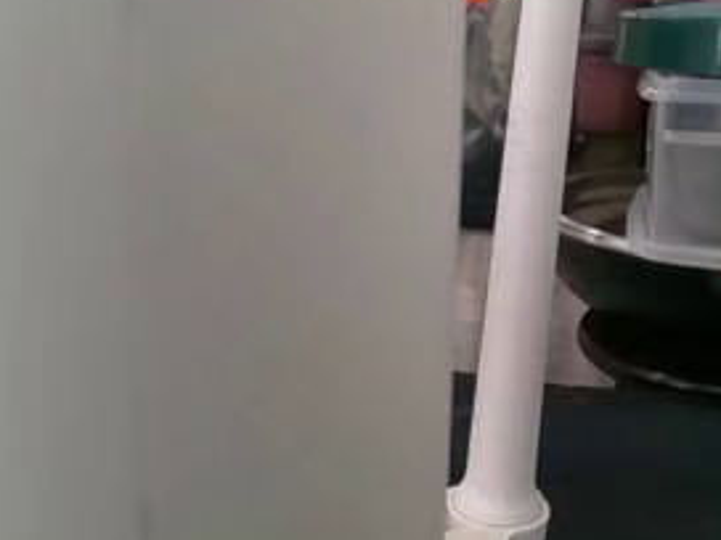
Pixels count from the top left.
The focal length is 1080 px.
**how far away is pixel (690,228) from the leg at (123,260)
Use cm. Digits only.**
91.0

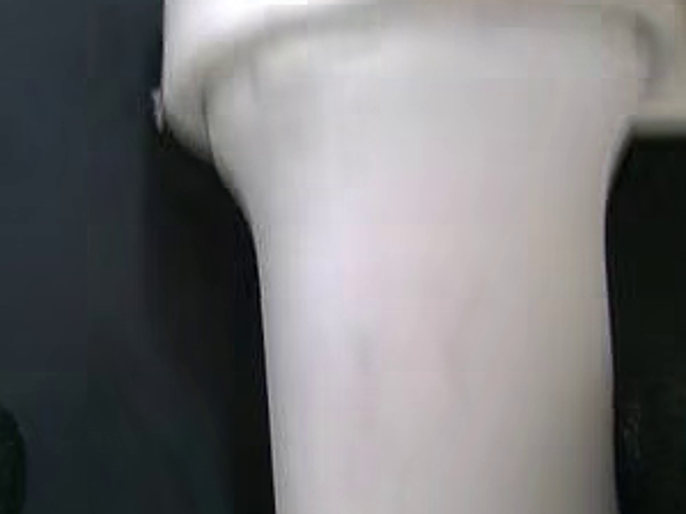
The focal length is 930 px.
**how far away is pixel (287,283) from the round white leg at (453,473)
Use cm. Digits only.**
2.2

